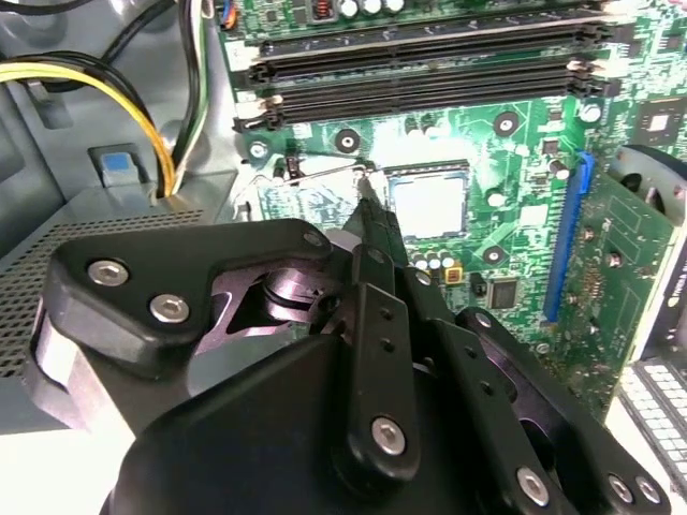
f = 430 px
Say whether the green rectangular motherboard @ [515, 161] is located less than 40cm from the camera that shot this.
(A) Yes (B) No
A
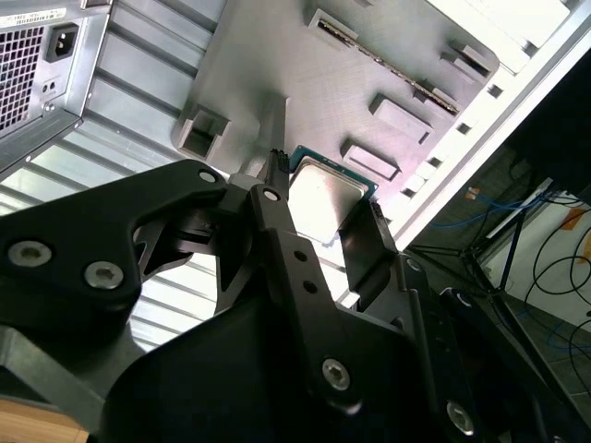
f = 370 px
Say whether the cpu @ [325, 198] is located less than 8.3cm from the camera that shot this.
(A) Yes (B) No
B
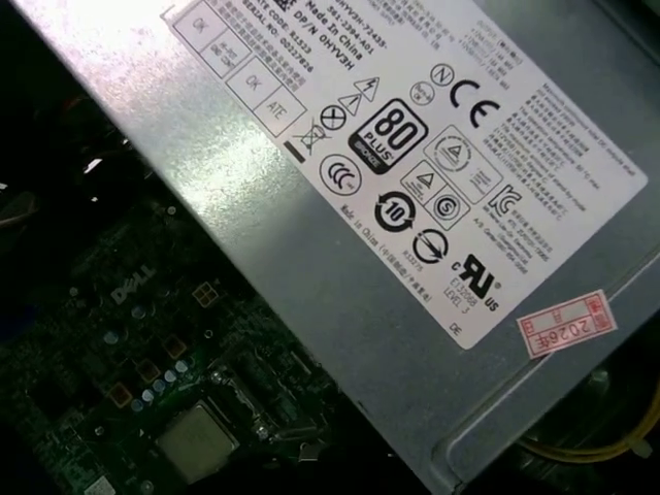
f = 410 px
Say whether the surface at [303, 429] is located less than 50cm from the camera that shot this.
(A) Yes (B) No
A
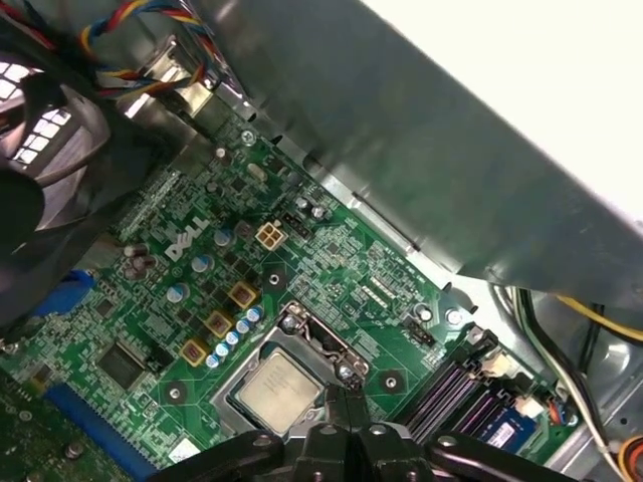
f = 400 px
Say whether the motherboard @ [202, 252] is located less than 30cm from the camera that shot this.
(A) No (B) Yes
B
